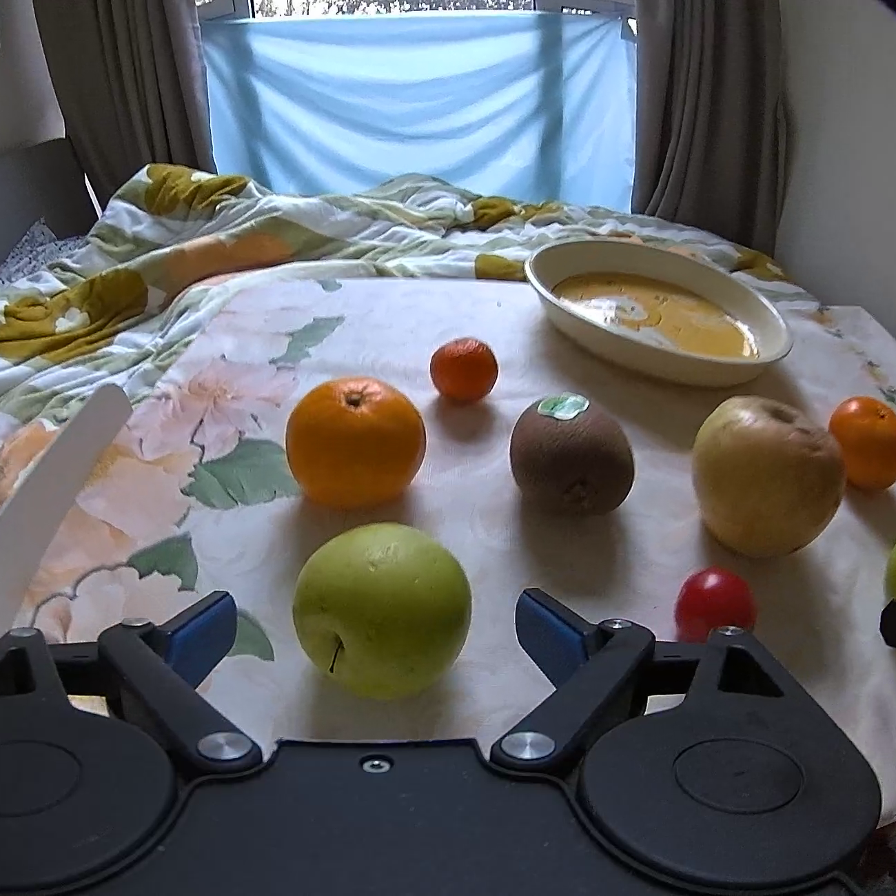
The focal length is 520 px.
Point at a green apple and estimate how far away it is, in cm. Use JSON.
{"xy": [381, 610], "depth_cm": 13.3}
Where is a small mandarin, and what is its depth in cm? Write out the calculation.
Pixel: (464, 369)
Endpoints: (432, 381), (496, 360)
Apparent size = √((496 − 432)² + (381 − 360)²) = 67 px
True size ≈ 3.5 cm
Depth = focal length × true size ÷ apparent size = 520 × 3.5 ÷ 67 = 27.2 cm
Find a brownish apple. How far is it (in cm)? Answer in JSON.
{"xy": [767, 475], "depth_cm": 14.7}
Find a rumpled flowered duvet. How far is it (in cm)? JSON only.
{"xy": [100, 276], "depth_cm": 81.7}
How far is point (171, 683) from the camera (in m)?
0.075
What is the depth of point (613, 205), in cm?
132.4
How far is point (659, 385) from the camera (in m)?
0.268
